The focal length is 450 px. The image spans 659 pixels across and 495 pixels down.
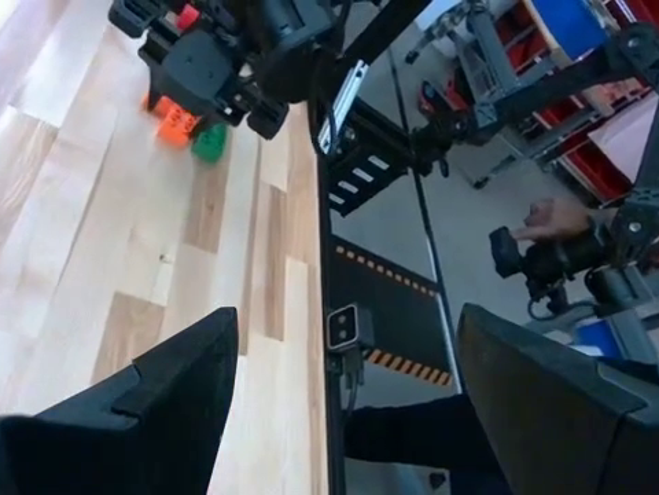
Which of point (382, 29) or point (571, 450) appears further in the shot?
point (382, 29)

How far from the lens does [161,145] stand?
1.568ft

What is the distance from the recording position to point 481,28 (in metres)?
3.20

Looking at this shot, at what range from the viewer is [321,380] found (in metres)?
0.47

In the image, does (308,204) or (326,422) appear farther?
(308,204)

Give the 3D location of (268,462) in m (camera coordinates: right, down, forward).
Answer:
(-0.054, 0.189, 0.386)

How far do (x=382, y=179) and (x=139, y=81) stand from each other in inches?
19.57

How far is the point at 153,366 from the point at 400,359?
6.198ft

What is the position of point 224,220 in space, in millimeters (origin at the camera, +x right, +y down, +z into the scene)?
(-117, -30, 488)

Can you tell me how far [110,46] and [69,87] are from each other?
3.77 inches

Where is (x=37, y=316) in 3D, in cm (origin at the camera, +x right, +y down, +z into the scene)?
(-21.8, 5.2, 31.7)

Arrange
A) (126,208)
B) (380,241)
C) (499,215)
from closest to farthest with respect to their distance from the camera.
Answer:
(126,208)
(380,241)
(499,215)

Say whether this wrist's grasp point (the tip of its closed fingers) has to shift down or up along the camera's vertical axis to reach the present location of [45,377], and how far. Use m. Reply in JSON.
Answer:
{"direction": "down", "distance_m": 0.072}

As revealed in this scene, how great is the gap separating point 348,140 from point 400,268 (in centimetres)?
146.9

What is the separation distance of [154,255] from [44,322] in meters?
0.11

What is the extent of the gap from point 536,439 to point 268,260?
440 mm

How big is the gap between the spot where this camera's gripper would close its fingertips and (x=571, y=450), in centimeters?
5.4

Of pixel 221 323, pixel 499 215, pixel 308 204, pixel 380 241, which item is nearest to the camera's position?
pixel 221 323

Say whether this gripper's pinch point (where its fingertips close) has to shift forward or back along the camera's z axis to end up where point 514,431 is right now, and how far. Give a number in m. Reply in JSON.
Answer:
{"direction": "back", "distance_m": 0.026}

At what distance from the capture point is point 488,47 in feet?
10.35

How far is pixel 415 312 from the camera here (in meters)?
2.12

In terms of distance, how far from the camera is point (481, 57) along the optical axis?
339.8 cm

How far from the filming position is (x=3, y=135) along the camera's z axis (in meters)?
0.36

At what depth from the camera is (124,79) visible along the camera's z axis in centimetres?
48.6

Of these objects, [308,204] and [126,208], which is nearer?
[126,208]

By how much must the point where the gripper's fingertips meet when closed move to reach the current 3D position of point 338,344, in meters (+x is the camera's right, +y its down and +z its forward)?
(0.005, 0.084, 0.370)

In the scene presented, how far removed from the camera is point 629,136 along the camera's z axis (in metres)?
3.85
